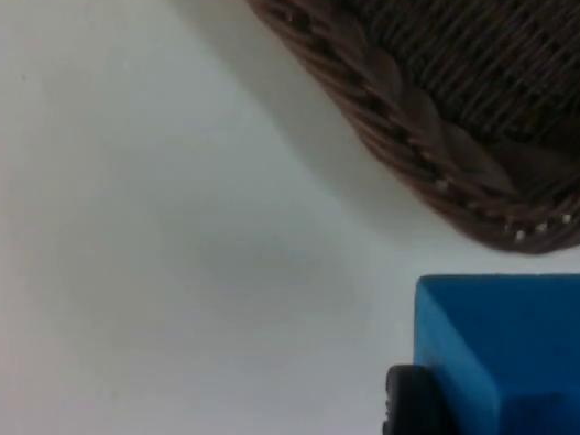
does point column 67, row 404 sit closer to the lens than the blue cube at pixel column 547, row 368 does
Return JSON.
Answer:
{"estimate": false}
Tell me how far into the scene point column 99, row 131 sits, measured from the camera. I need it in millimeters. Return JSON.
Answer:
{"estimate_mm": 275}
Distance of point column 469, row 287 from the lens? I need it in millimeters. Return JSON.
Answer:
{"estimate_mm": 111}
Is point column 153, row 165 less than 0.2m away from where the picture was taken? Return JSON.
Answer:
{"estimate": false}
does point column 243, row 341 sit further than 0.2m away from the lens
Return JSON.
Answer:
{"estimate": true}
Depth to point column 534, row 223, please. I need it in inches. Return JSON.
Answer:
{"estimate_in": 8.0}
